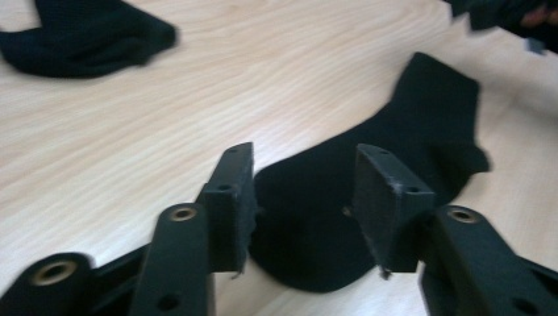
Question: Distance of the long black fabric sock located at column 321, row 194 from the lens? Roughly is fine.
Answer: 167 mm.

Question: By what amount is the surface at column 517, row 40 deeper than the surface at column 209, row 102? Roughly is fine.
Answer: 185 mm.

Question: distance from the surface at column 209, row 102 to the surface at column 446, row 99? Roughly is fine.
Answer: 199 mm.

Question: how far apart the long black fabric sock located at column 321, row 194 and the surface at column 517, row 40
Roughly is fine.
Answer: 417 mm.

